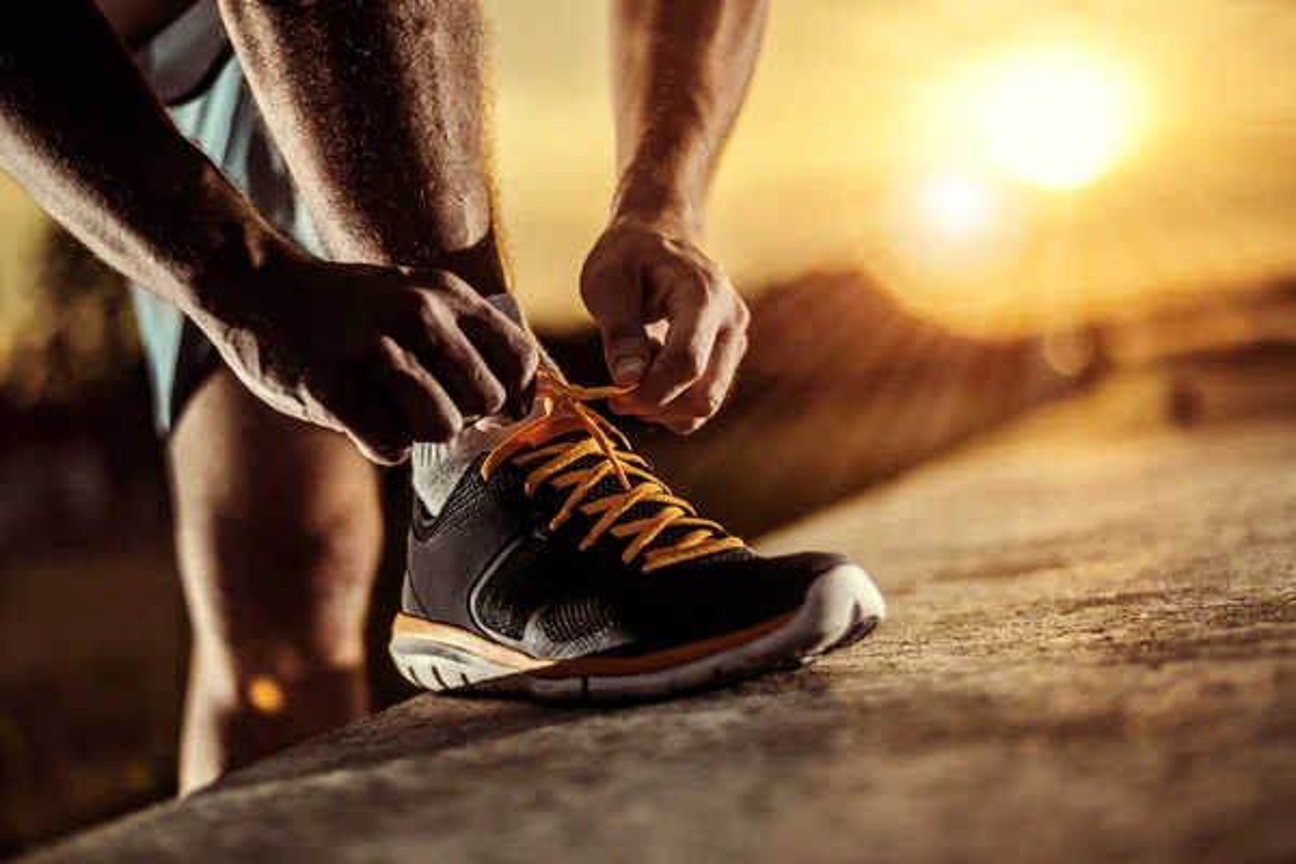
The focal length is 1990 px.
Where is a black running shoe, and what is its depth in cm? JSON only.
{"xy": [603, 577], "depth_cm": 113.7}
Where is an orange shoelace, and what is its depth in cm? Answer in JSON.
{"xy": [592, 476], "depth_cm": 117.8}
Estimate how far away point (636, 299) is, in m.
1.214
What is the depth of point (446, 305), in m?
1.010
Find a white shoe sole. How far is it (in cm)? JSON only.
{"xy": [759, 655], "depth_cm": 110.2}
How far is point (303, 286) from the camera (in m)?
1.021
